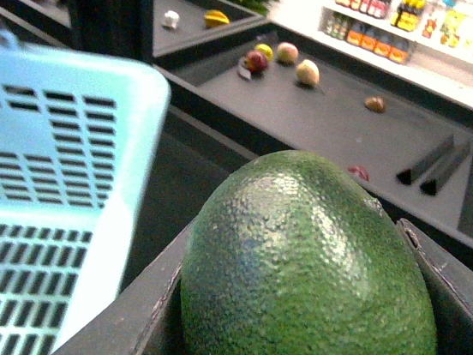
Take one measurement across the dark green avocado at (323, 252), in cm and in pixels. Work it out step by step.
Actual size ≈ 5.0 cm
Endpoints: (186, 252), (412, 252)
Size in pixels = 412 - 186 = 226 px
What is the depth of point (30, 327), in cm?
31.4
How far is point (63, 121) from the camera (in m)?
0.300
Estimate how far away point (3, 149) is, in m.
0.310
